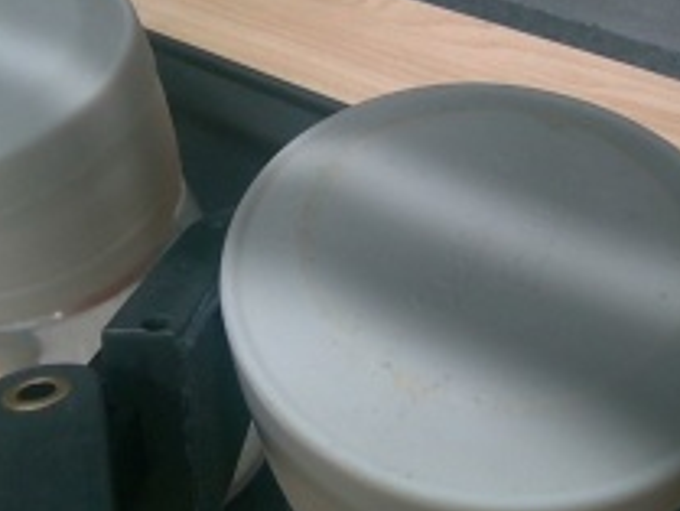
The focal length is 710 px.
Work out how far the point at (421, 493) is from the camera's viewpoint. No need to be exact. 0.06 m.
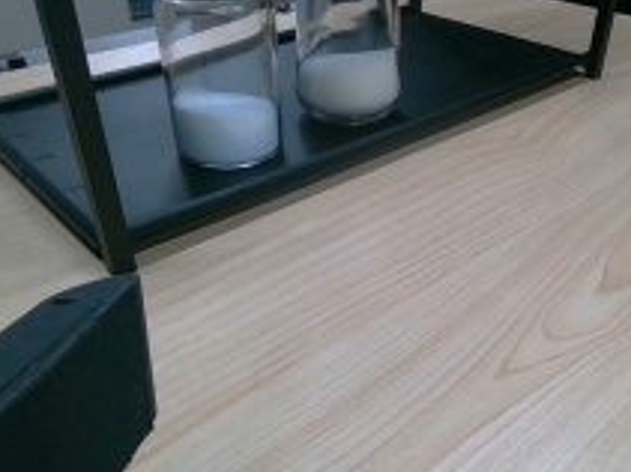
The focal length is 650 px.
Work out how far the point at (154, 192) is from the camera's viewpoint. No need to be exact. 0.34 m.
